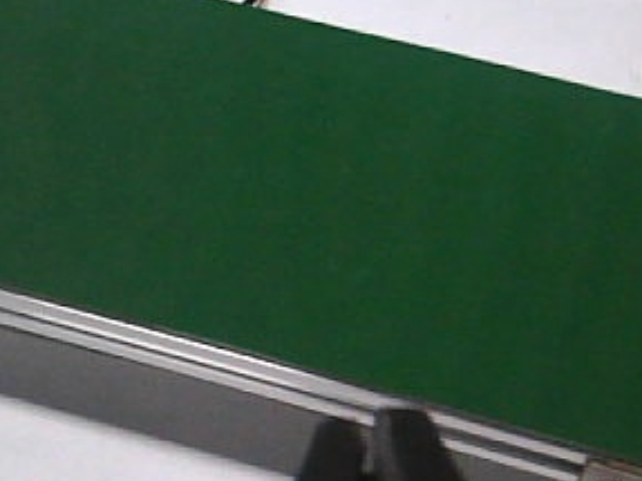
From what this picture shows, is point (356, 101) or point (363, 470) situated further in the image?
point (356, 101)

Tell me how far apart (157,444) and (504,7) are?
10.82 inches

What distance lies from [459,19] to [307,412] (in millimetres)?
254

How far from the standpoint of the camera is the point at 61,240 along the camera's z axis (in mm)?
355

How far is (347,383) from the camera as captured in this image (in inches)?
12.87

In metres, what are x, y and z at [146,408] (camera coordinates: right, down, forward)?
(-0.058, 0.056, 0.375)

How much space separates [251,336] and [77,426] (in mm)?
94

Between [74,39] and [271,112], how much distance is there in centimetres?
8.2

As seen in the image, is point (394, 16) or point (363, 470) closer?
point (363, 470)

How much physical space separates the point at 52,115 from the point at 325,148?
0.096 m

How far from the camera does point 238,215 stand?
1.186 feet

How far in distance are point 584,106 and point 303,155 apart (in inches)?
4.13

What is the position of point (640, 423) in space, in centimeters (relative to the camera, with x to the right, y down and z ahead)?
(9.3, 5.3, 31.8)

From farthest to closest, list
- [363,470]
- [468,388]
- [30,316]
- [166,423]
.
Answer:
[166,423], [30,316], [468,388], [363,470]

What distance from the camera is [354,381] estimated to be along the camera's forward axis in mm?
326

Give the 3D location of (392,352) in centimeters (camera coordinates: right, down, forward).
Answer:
(2.2, 3.4, 33.2)

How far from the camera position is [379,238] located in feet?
1.174

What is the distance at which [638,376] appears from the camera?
0.327 meters

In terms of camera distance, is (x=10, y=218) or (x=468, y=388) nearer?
(x=468, y=388)

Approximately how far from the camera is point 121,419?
0.386 m

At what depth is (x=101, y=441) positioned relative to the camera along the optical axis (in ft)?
1.277

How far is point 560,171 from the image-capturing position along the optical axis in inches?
14.81

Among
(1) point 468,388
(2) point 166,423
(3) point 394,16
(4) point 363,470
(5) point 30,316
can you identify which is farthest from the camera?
(3) point 394,16
